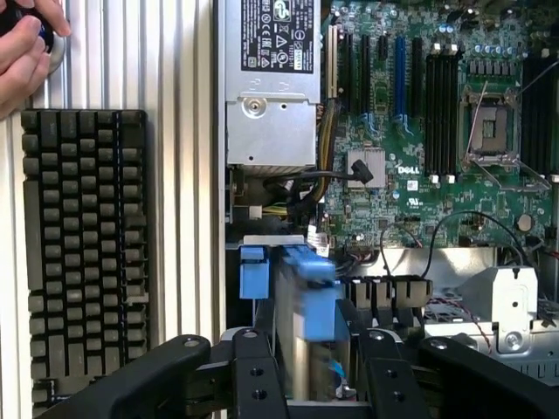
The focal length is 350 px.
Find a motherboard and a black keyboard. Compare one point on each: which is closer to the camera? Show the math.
Motherboard: at (449, 113), depth ≈ 40.7 cm
Black keyboard: at (84, 161), depth ≈ 35.3 cm
Depths: 35.3 < 40.7
Closer: black keyboard
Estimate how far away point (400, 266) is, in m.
0.429
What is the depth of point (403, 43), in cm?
39.0
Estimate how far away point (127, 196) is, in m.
0.359
